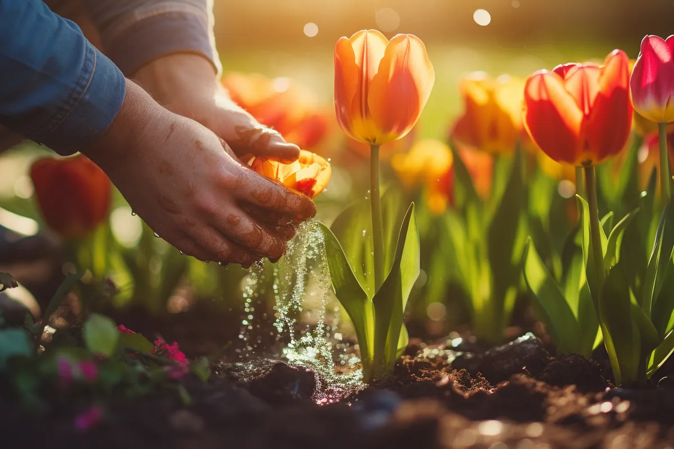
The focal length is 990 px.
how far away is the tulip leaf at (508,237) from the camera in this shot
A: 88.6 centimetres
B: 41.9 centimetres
A
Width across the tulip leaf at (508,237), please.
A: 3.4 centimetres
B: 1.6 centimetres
A
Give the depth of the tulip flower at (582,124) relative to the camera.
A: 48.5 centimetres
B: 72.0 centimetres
B
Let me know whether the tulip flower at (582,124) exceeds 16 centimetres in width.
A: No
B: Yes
A
